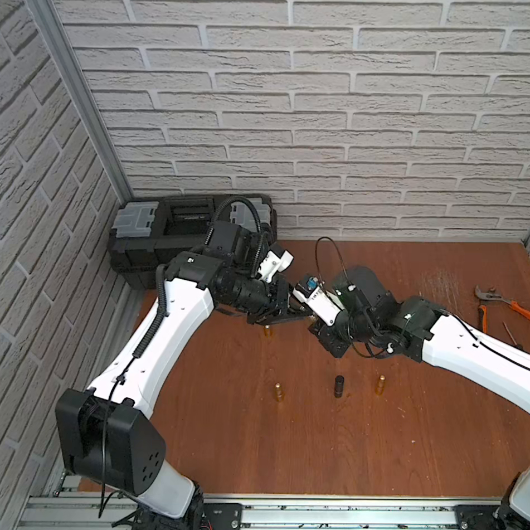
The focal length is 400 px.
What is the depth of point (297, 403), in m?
0.911
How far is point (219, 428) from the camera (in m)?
0.872
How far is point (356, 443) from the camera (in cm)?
85.7
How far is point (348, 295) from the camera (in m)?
0.595
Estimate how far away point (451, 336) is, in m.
0.527
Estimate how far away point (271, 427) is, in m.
0.875
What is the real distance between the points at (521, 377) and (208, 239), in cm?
48.2
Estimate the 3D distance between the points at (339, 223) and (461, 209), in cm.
36.5
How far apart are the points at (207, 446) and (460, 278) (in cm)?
78.0
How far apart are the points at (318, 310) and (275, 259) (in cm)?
12.8
